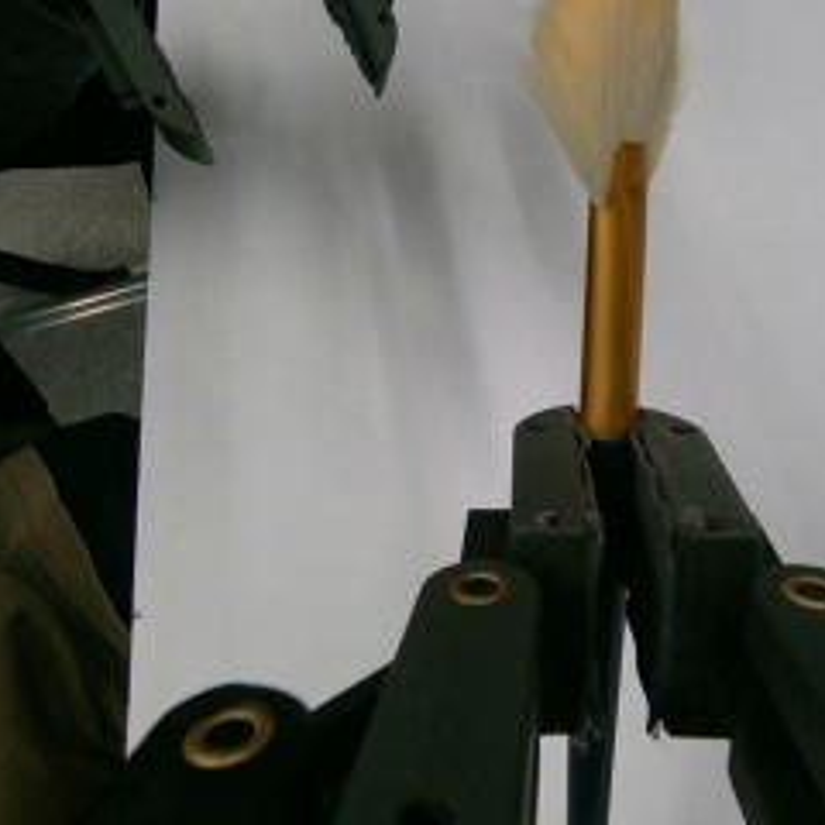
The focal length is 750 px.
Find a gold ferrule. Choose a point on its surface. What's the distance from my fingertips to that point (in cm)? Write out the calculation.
Where the fingertips would meet: at (587, 470), depth ≈ 11.2 cm
Gold ferrule: at (617, 214), depth ≈ 9.1 cm
Forward = object depth - fingertip depth = 9.1 - 11.2 = -2.1 cm
Right of the fingertips ≈ 0.2 cm
Down from the fingertips ≈ -3.3 cm
Straight-line distance = √(forward² + right² + down²) = √((-2.1)² + 0.2² + (-3.3)²) = 3.9 cm
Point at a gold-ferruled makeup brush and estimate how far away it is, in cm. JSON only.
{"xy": [606, 42], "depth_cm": 8.7}
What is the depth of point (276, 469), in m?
0.254
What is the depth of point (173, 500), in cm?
25.4
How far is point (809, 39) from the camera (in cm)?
32.6
